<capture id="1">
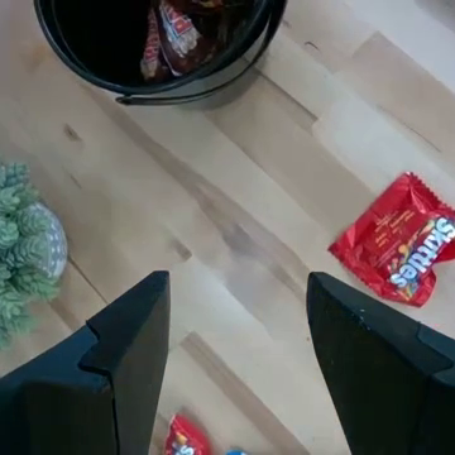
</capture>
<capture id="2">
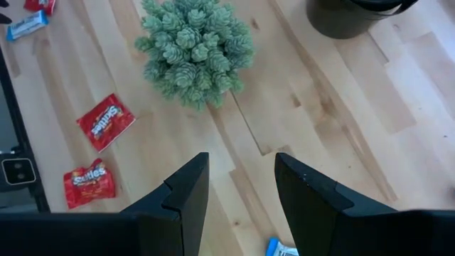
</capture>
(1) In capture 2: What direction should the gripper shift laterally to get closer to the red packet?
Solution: left
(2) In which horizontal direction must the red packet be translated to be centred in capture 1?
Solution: left
